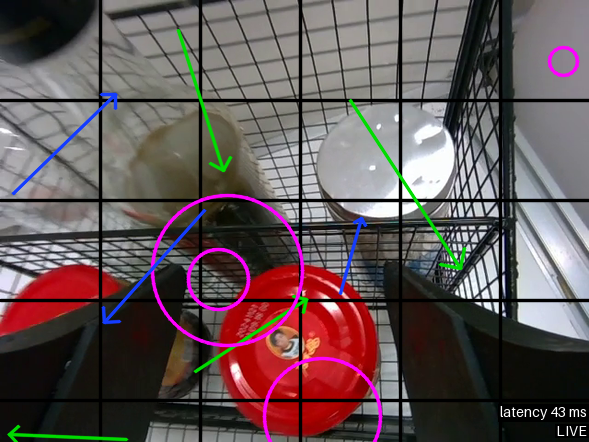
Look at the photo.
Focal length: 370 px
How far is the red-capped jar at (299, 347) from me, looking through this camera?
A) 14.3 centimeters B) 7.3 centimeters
A)
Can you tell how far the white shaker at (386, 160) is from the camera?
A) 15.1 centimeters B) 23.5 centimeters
A)
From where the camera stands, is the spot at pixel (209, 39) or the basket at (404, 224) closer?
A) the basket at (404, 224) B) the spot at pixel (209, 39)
A)
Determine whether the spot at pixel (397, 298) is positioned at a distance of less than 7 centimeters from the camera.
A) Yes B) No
B)
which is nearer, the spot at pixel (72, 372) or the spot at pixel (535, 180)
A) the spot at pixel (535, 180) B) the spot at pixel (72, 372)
B)
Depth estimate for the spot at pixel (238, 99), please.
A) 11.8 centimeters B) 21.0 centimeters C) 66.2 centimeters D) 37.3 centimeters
D)
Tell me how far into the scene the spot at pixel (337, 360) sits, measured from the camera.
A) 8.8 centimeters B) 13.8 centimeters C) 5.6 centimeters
B)
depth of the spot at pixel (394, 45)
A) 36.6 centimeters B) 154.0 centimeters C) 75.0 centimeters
A)
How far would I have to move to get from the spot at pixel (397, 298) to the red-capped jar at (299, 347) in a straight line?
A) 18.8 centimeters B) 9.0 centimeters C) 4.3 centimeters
C)
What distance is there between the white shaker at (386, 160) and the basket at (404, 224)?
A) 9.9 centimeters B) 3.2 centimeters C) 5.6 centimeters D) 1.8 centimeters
B)
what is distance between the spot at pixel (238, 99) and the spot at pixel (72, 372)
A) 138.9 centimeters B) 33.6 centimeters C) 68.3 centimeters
B)
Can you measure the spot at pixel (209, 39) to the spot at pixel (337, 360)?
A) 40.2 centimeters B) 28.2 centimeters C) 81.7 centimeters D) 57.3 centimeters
B)
